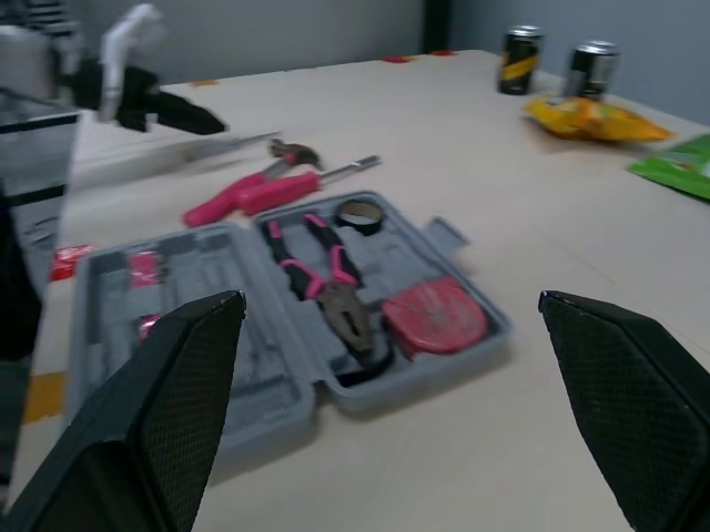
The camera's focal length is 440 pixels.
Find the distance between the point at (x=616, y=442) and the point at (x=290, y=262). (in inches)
10.2 in
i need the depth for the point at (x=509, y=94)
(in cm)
67.0 cm
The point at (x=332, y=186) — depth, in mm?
440 mm
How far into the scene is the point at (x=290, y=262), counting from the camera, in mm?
313 mm
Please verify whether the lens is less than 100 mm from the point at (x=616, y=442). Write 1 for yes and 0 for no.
1
